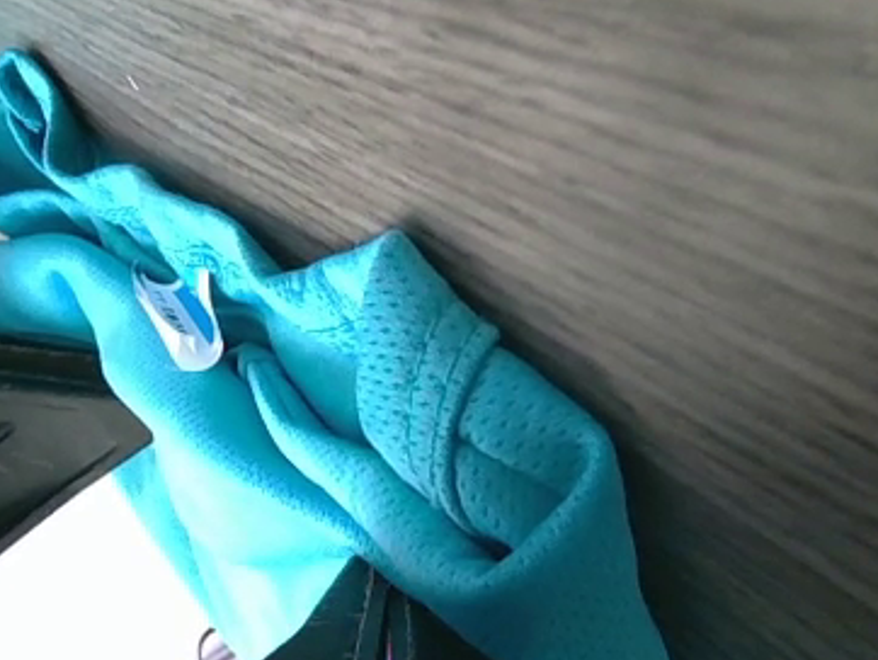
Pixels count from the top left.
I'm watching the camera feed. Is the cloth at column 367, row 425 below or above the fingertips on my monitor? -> above
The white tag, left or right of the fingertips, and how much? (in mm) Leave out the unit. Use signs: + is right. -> -35
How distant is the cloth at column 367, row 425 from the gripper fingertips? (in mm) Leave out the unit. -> 43
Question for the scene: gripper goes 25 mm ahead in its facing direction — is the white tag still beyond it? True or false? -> true
